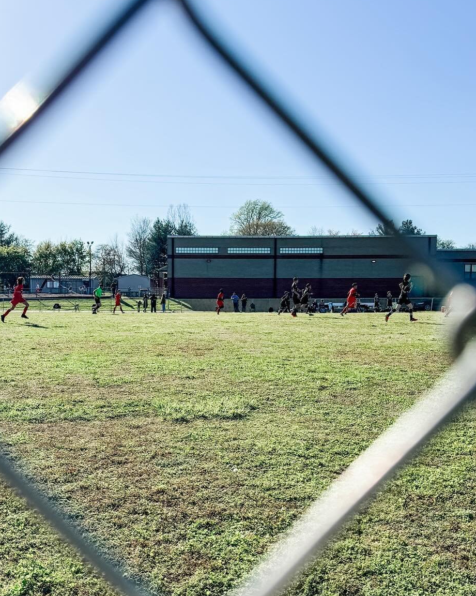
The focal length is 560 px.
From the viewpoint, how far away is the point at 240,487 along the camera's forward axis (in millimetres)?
3945

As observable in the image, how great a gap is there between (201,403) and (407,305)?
1108 inches

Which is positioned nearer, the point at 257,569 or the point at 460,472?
the point at 257,569

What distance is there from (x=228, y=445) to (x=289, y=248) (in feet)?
154

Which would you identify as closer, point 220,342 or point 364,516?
point 364,516

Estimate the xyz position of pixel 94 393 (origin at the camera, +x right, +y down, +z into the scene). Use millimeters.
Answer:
(-1828, 1218, 6966)

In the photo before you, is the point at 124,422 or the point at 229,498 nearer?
the point at 229,498

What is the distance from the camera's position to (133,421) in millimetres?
5689

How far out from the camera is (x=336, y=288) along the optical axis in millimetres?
51000

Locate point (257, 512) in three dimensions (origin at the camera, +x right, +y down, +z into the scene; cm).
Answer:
(12, 137, 352)

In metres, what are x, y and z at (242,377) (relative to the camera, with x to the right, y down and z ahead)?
(0.06, 1.18, 8.20)

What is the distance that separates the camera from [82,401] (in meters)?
6.50

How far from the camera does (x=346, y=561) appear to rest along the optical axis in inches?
116

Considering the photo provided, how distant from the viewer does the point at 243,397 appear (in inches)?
270

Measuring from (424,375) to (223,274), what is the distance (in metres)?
43.6

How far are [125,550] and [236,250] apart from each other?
49.6 metres

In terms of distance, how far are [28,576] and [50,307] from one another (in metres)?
42.2

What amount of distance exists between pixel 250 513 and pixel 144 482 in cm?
89

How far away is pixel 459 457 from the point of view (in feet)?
15.7

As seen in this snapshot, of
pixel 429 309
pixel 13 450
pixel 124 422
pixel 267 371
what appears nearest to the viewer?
pixel 13 450

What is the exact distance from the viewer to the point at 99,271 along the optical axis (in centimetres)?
6834

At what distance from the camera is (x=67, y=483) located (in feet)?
12.8

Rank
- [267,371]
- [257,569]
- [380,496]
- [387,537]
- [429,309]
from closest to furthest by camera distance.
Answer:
[257,569] → [387,537] → [380,496] → [267,371] → [429,309]
